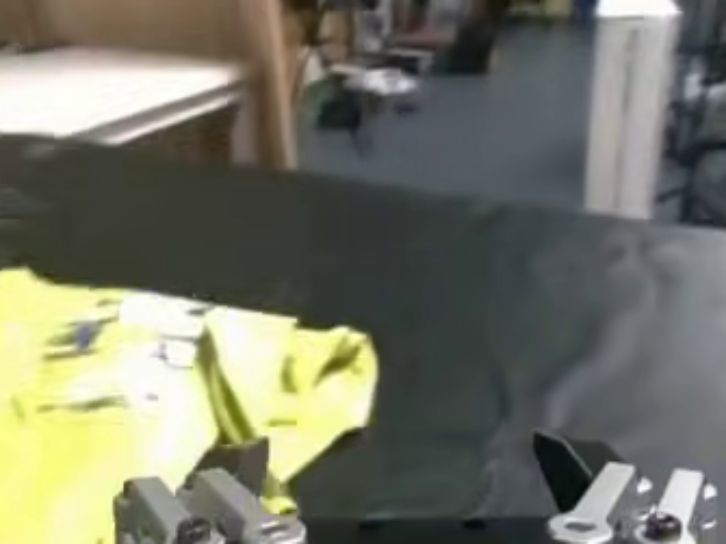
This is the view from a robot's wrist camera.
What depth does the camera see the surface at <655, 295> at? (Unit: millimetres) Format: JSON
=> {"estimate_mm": 432}
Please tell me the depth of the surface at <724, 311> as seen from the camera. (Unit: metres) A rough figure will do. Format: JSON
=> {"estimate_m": 0.43}
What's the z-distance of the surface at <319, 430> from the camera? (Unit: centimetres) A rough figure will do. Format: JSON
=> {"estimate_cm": 31}
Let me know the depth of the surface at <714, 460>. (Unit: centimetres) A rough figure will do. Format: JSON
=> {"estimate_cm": 32}
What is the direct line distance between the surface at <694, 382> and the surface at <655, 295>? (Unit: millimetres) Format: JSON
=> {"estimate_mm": 81}
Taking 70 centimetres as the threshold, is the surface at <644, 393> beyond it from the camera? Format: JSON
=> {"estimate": false}
